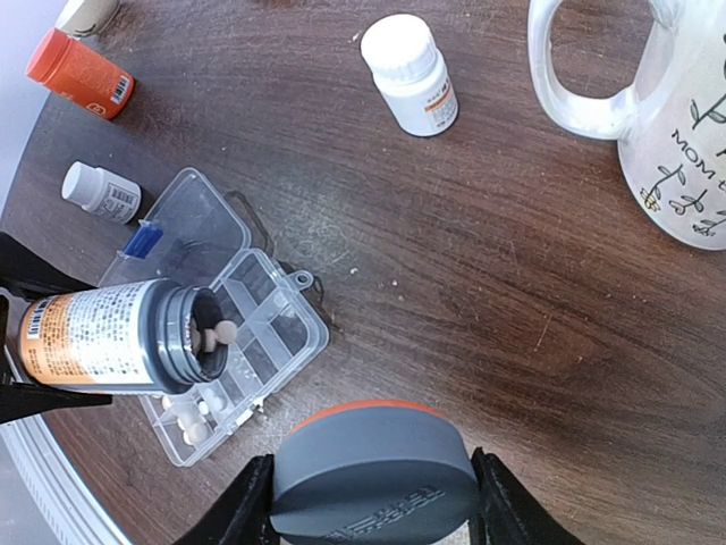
(1) Which of pixel (560, 82) and pixel (187, 334) is at the front, depth-wise?
Solution: Pixel (187, 334) is nearer.
(2) For my depth test, please say which of pixel (461, 248) and pixel (390, 523) is the farther object.
Solution: My answer is pixel (461, 248).
(3) Would pixel (318, 174) be farther from the viewpoint than pixel (489, 472)?
Solution: Yes.
(4) Pixel (320, 76) is how far from the camera?
Solution: 21.9 centimetres.
